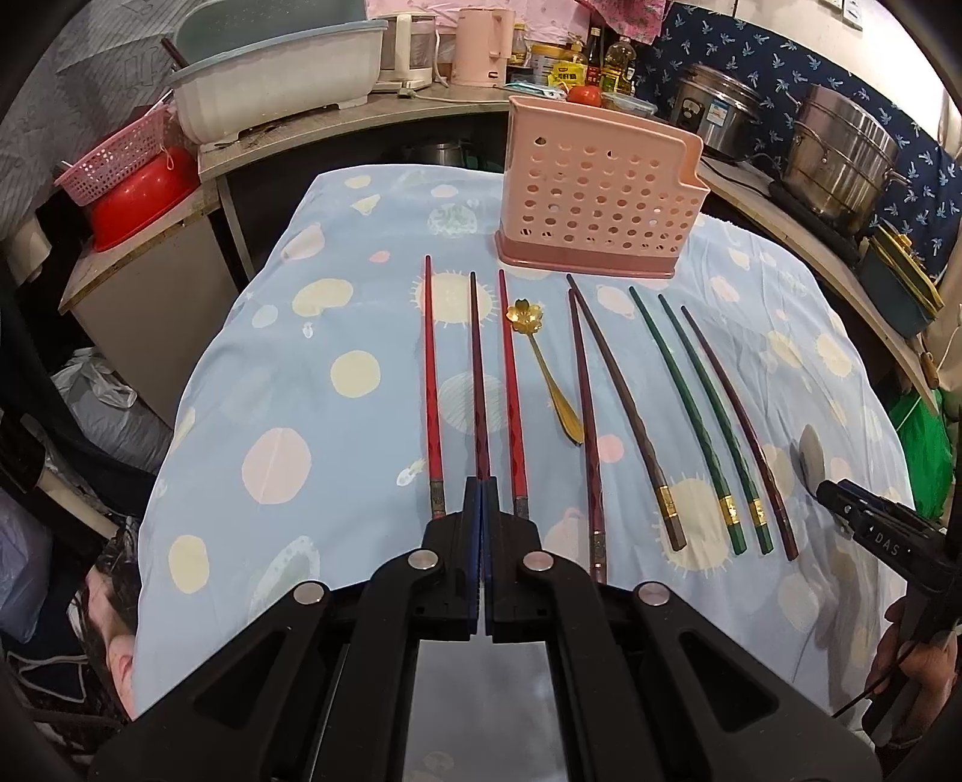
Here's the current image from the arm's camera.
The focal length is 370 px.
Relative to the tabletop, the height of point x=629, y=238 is 0.04 metres.
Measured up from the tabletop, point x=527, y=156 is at 0.10 metres.
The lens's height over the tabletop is 0.19 metres.
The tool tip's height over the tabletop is 0.06 metres.
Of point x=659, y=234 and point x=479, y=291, point x=659, y=234 is higher.
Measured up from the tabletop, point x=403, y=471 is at 0.00 metres.
